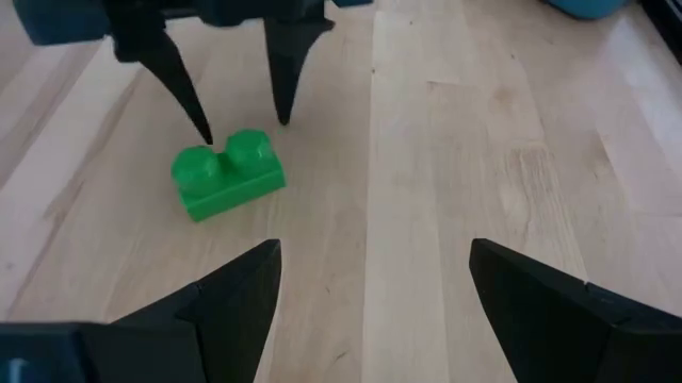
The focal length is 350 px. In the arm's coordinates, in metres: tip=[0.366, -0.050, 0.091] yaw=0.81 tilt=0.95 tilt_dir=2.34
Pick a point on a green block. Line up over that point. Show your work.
Green block: pixel (224, 179)
Where the gripper would land: (351, 323)
Offset right in the picture ≈ -0.078 m
Offset up in the picture ≈ 0.078 m
Picture right, in the arm's axes = (cos(yaw), sin(yaw)) = (cos(0.81), sin(0.81)) = (0.689, 0.724)
Picture up, in the arm's axes = (-sin(yaw), cos(yaw)) = (-0.724, 0.689)
Move = offset right × picture right + offset up × picture up = -0.078 × (0.689, 0.724) + 0.078 × (-0.724, 0.689) = (-0.110, -0.003) m
New position = tip + move = (0.366, -0.050) + (-0.110, -0.003) = (0.256, -0.053) m
Distance to move = √((-0.110)² + (-0.003)²) = 0.110 m
Already lined up (within 0.02 m)? 0.110 ≥ 0.02, so no
